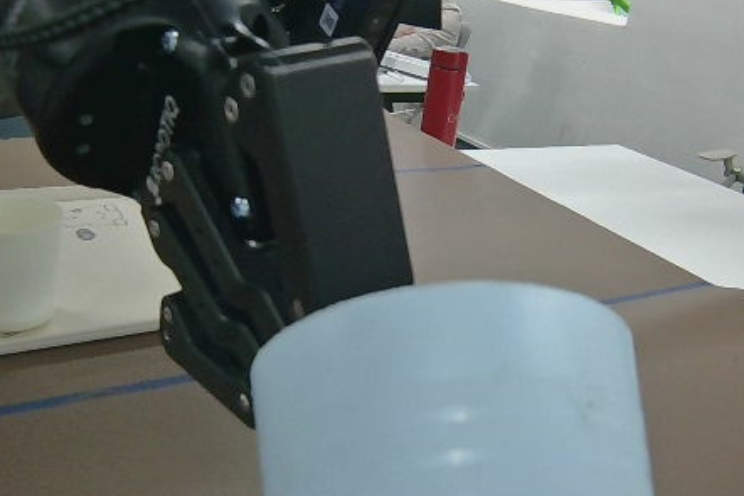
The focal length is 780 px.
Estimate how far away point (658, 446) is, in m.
0.534
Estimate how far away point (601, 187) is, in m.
1.469
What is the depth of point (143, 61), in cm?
21.3
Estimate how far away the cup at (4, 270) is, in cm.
56.0
